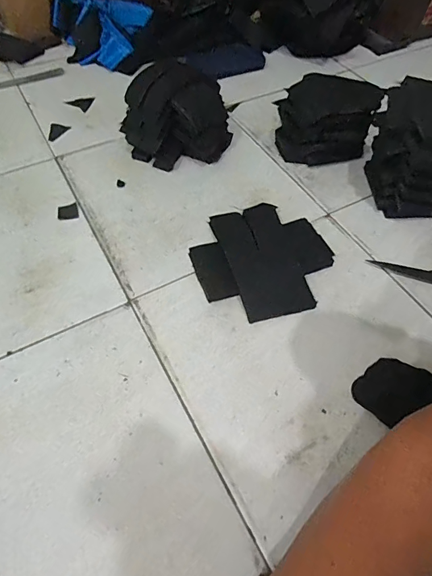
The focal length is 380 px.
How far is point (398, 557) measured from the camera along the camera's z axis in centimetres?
25.3

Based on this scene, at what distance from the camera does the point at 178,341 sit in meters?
0.56

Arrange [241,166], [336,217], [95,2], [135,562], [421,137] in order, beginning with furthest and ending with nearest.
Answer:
[95,2] > [241,166] > [336,217] > [421,137] > [135,562]

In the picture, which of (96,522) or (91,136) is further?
(91,136)

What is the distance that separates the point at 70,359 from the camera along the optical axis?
0.54 m

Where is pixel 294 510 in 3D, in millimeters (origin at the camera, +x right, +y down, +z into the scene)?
(91, 260, 446)

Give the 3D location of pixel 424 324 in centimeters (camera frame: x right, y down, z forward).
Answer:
(31.6, 5.5, 58.1)

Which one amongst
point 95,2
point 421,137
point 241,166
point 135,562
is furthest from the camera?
point 95,2

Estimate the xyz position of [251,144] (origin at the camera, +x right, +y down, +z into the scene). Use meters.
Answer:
(0.077, -0.310, 0.827)

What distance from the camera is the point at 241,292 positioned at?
60.1 centimetres

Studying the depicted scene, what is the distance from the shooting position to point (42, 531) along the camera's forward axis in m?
0.43

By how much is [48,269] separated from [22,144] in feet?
1.11

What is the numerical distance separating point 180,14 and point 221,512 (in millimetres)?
1214

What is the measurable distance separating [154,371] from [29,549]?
236mm

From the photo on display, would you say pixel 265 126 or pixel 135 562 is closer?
pixel 135 562

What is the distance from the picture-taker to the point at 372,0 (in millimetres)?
1012

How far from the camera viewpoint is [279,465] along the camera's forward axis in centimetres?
47.3

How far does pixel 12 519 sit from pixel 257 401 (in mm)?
315

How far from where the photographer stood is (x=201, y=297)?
1.975 ft

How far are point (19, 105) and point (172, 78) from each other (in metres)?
0.40

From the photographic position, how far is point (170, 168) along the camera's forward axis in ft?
2.54

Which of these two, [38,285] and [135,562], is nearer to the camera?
[135,562]

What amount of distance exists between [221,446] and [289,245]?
0.34 meters
